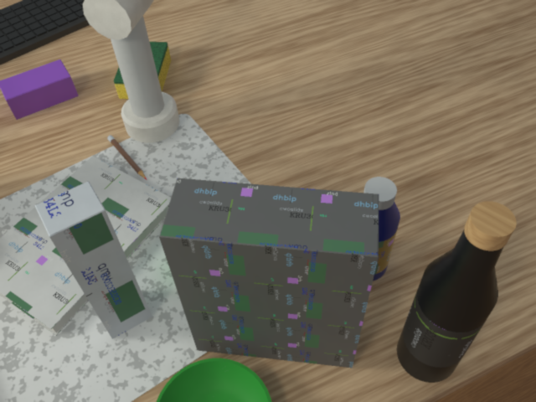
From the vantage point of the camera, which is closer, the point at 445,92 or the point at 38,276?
the point at 38,276

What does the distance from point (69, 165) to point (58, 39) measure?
29.1 centimetres

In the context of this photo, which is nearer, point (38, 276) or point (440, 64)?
point (38, 276)

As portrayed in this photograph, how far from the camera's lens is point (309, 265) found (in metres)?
0.403

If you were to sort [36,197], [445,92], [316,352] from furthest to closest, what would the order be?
[445,92] > [36,197] > [316,352]

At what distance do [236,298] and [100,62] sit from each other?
557 millimetres

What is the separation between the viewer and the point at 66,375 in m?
0.551

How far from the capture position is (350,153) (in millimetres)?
726

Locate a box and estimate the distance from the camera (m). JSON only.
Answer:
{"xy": [95, 257], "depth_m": 0.469}

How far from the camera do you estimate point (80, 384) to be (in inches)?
21.43

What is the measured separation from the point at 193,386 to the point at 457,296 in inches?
10.51

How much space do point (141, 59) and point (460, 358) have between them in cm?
48.1

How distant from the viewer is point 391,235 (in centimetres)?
54.4

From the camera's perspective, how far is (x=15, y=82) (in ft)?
2.555

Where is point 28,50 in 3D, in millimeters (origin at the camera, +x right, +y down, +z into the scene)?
(-386, -242, 880)

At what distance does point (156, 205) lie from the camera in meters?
0.660

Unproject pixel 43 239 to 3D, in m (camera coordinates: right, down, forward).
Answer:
(-0.259, 0.045, 0.634)

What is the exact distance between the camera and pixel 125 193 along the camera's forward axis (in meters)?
0.673

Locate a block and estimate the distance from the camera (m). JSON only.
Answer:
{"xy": [38, 89], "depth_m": 0.771}
